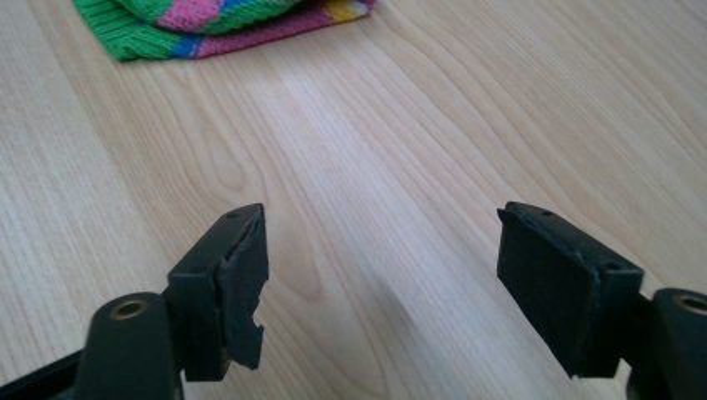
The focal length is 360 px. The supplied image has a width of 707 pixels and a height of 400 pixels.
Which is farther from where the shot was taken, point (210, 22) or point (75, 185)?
point (210, 22)

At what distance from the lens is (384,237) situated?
0.473 ft

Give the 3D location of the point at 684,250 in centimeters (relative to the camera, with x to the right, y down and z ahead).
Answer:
(15.7, 2.4, 17.0)

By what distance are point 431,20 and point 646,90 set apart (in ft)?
0.45

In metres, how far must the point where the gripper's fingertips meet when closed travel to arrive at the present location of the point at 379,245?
0.03

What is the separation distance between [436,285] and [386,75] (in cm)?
10.3

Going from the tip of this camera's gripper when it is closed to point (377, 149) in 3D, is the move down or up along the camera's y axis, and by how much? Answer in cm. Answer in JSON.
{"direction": "up", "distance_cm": 2.9}

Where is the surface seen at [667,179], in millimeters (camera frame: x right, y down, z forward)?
(164, -11, 187)

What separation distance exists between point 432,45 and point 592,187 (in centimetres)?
10.8

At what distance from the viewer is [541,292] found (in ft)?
0.26

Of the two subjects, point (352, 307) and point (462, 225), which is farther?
point (462, 225)

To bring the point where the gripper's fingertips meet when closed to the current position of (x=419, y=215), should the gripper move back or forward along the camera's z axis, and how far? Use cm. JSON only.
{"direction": "forward", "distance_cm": 3.8}

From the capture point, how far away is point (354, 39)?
18.4cm

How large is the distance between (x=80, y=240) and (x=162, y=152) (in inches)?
1.64

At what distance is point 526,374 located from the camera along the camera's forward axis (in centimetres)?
13.3

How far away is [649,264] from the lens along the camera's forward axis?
0.536ft

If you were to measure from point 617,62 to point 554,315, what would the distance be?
0.712ft

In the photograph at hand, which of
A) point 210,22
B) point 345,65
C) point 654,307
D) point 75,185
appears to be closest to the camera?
point 654,307

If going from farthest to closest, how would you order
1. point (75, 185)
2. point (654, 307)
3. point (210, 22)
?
point (210, 22) > point (75, 185) > point (654, 307)

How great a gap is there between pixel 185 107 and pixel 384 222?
95 mm

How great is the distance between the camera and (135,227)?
12.8 cm

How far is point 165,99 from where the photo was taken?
150mm

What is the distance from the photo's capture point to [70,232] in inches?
4.85

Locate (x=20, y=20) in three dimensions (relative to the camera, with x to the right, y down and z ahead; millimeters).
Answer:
(-139, -75, 152)

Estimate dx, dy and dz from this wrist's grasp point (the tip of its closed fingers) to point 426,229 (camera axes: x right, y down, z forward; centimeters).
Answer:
(2.1, 0.6, 3.6)

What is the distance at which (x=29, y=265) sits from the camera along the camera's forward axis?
4.61 inches
